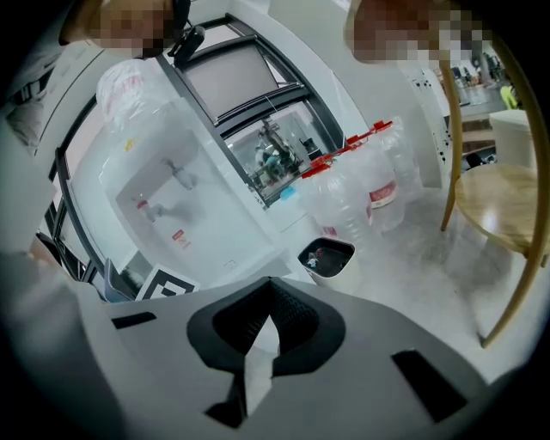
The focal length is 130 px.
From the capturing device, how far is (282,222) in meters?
0.68

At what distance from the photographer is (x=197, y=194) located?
0.870 ft

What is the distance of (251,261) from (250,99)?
1109 millimetres

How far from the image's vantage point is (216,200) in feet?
0.91

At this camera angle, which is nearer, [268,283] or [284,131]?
[268,283]

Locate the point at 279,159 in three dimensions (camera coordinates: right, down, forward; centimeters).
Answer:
(5.7, -50.0, 108.4)

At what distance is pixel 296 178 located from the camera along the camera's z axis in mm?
1089

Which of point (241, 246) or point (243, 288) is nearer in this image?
point (243, 288)

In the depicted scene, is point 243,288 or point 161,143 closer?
point 243,288

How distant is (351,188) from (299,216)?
30.1cm

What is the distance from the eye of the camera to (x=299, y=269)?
0.37 metres

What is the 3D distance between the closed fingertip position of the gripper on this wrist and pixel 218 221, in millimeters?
217

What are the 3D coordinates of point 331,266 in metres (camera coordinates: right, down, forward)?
(0.240, 0.210, 0.490)

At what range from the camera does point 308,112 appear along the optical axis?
1.02 metres

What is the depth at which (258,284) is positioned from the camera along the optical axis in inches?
3.70

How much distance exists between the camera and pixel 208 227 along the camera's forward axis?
0.923 feet

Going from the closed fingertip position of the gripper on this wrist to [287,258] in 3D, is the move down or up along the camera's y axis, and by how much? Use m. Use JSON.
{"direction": "down", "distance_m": 0.066}

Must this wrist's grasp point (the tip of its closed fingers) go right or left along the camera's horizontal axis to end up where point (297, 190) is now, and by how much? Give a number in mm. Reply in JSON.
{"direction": "right", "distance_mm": 118}

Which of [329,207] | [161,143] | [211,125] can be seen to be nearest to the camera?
[161,143]

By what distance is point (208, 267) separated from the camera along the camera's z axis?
0.29m

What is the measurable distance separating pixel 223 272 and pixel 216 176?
23.5cm

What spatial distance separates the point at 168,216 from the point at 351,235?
0.65 m

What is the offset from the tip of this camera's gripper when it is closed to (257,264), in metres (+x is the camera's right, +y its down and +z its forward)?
(-0.030, 0.059, 0.182)

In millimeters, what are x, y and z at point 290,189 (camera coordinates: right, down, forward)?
(117, -187, 889)

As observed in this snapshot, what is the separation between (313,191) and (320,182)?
4.8 centimetres

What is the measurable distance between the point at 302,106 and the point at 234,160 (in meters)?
0.87

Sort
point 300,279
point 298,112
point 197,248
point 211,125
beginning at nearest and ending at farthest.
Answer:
point 197,248, point 300,279, point 211,125, point 298,112
